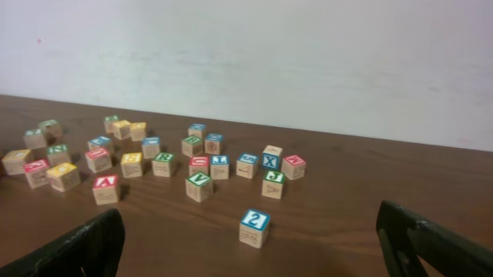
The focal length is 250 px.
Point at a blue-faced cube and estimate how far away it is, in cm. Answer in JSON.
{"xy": [247, 162], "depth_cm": 42.3}
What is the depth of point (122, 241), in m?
0.093
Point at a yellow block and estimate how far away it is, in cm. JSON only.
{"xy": [64, 168], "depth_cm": 38.6}
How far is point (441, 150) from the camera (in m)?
0.562
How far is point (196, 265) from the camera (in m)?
0.283
